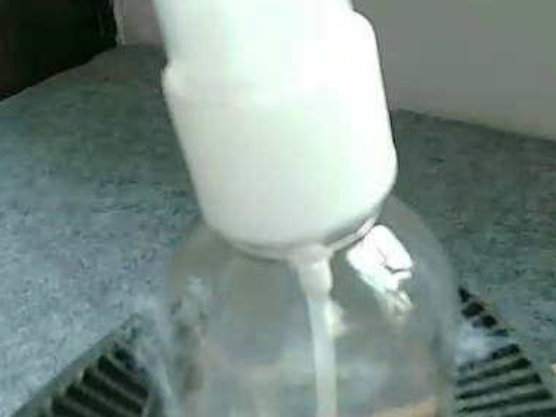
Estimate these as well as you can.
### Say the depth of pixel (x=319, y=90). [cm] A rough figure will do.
Around 8cm.

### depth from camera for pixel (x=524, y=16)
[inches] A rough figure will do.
The depth is 13in.

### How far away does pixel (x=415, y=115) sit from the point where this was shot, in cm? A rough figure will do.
I'd say 38cm.

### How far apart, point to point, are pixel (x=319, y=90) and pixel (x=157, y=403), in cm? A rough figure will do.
My estimate is 6cm.

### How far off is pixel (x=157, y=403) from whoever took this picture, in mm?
That's 109mm.

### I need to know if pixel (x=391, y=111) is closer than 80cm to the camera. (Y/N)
Y

